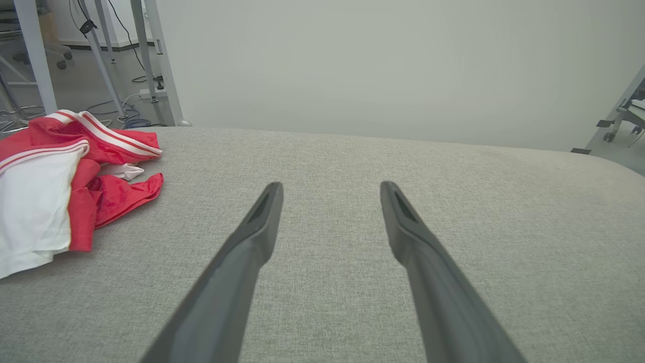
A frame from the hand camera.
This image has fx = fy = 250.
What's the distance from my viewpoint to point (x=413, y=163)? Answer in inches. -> about 15 in
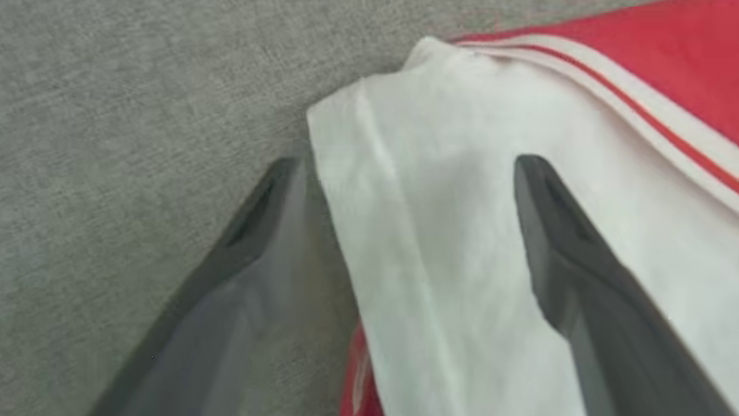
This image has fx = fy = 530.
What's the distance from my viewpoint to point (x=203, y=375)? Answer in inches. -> about 3 in
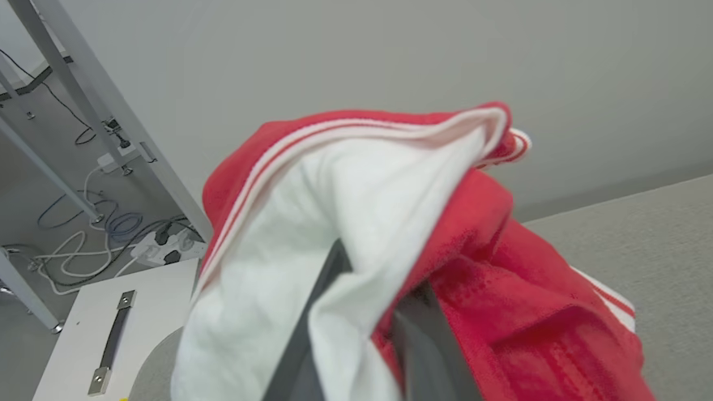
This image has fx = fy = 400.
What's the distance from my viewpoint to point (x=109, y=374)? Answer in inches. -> about 24 in
